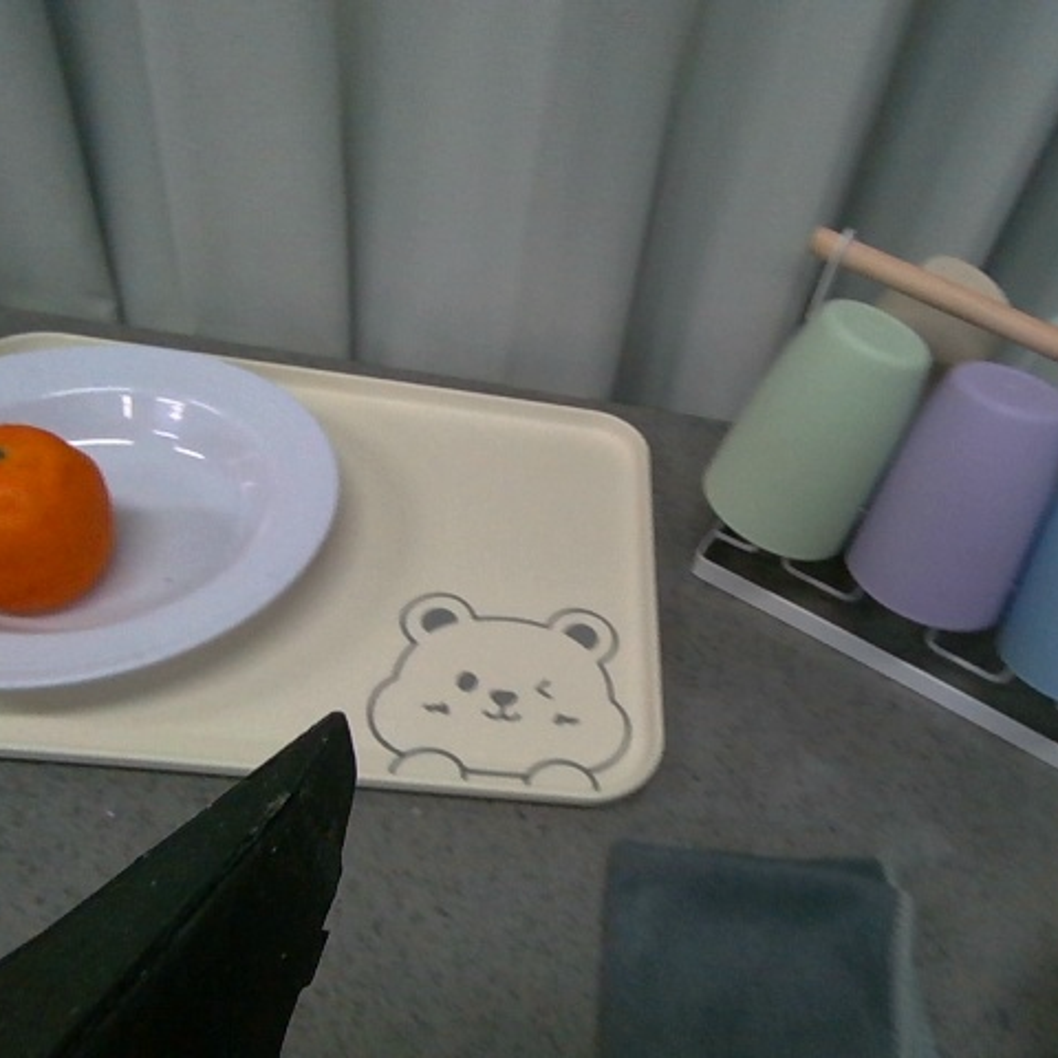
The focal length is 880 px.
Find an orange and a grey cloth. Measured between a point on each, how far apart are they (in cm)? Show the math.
Orange: pixel (18, 512), depth ≈ 33.8 cm
Grey cloth: pixel (743, 957), depth ≈ 32.5 cm
Offset in the image plane ≈ 32.5 cm
Depth offset = 33.8 − 32.5 = 1.3 cm
Total distance = √(offset in the image plane² + depth offset²) = √(32.5² + 1.3²) = 32.5 cm
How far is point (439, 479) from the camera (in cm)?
50.2
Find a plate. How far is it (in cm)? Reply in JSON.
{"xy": [219, 468], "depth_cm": 46.9}
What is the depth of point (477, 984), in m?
0.309
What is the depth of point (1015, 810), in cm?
41.4
